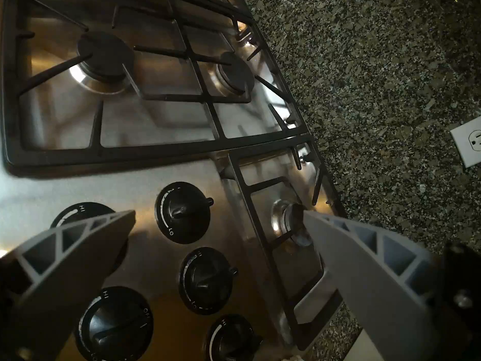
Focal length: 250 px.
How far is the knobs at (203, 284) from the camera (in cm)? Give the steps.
Actual span ≈ 6.7 cm
Edge pixels: (197, 313), (213, 248)
Span in pixels = √((213 − 197)² + (313 − 248)²) = 67 px
Distance = focal length × actual span / span in pixels = 250 × 6.7 / 67 = 25.0 cm
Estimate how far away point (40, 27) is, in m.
0.245
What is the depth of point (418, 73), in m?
0.389
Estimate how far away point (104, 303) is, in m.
0.188
